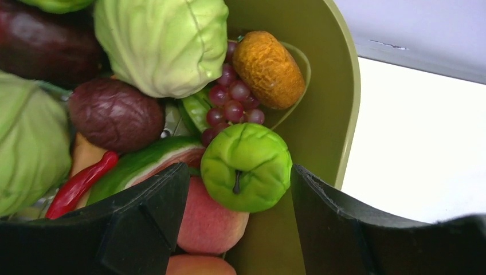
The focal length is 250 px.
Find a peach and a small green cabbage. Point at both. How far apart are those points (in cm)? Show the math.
Peach: at (213, 226), depth ≈ 19.0 cm
Small green cabbage: at (163, 36), depth ≈ 14.8 cm
Offset across the image ≈ 13.0 cm
Depth offset = 19.0 − 14.8 = 4.2 cm
Straight-line distance = √(offset across the image² + depth offset²) = √(13.0² + 4.2²) = 13.7 cm
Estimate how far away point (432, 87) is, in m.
0.53
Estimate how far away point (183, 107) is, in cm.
24.3
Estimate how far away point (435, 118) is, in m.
0.53
